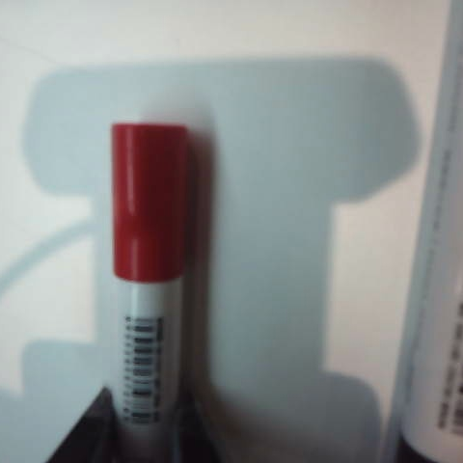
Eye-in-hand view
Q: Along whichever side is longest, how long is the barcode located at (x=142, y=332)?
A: about 0.8 inches
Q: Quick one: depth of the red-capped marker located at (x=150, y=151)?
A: about 3.1 inches
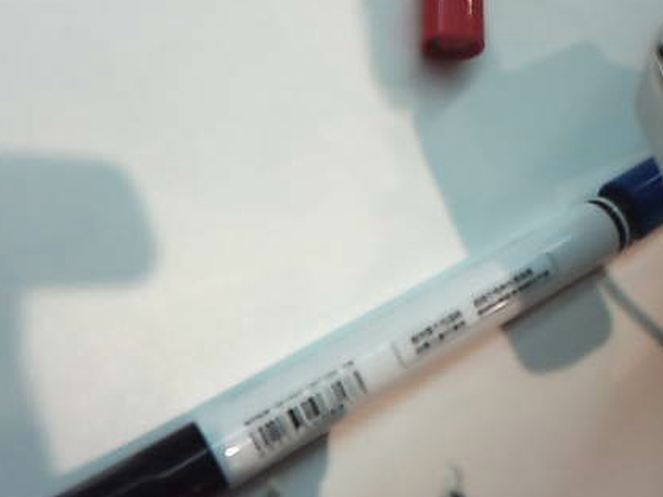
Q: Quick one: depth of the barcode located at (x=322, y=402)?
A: about 5.5 inches
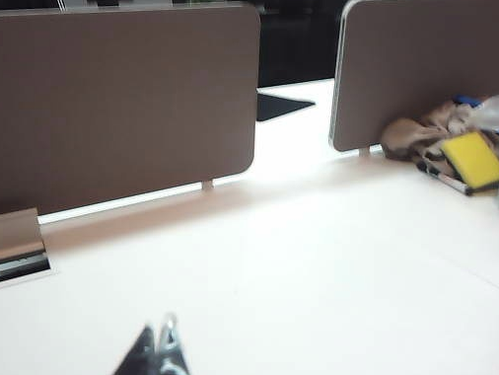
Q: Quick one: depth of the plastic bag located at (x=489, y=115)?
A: about 34.2 inches
